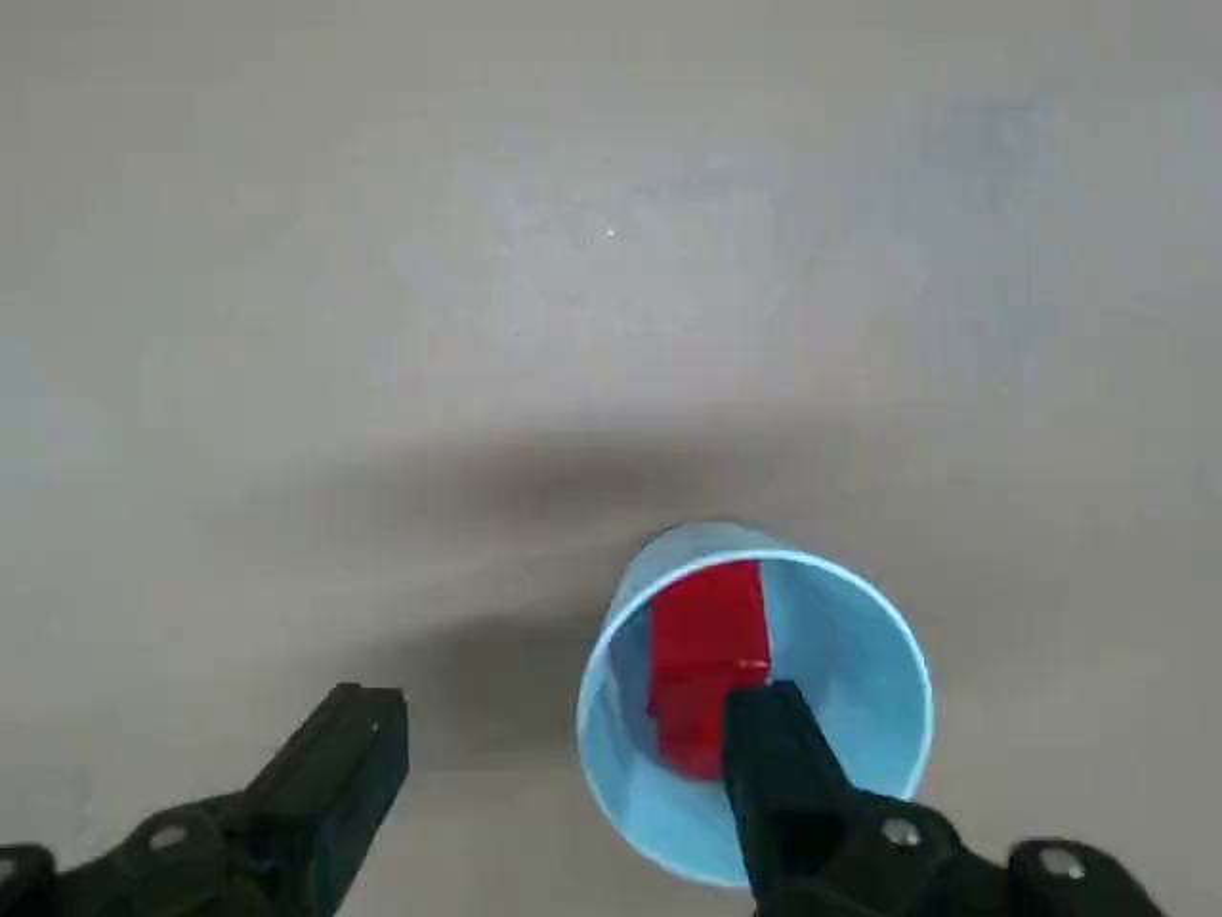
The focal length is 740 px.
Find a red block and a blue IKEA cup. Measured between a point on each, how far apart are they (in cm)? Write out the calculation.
Red block: pixel (711, 625), depth ~ 19.3 cm
Blue IKEA cup: pixel (842, 640), depth ~ 19.0 cm
Difference across the image ~ 3.4 cm
Depth difference = 19.3 - 19.0 = 0.3 cm
Total distance = sqrt(difference across the image**2 + depth difference**2) = sqrt(3.4**2 + 0.3**2) = 3.4 cm
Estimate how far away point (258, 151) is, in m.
0.22
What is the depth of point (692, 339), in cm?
23.0
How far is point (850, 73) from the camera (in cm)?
22.2
